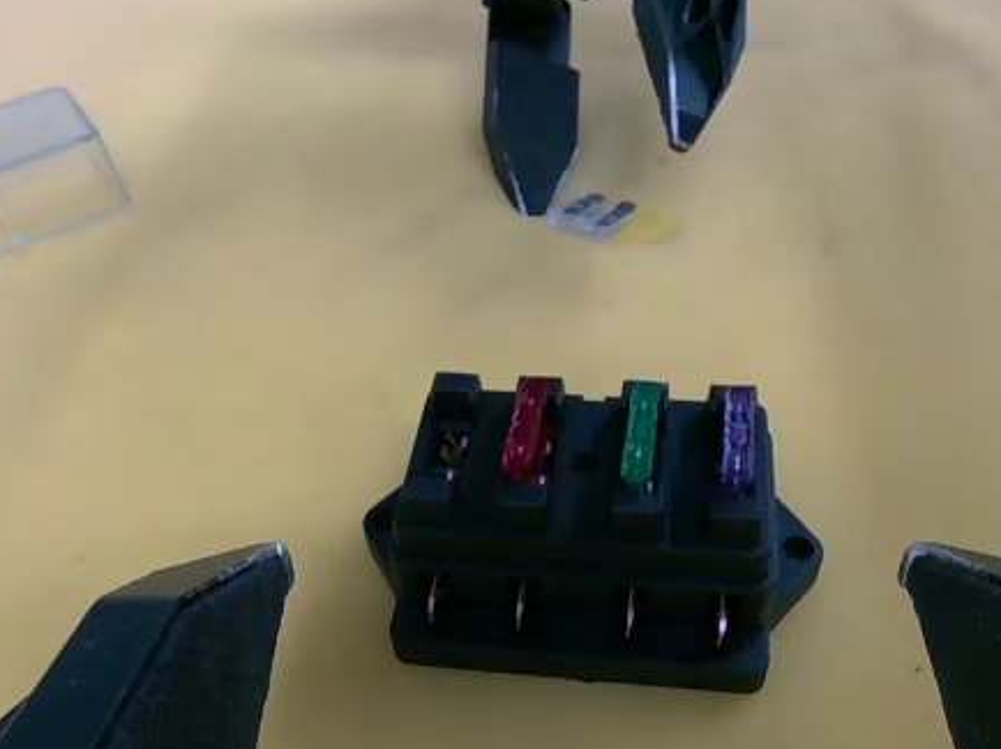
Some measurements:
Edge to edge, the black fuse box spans 0.046m.
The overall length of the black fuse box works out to 0.080m.
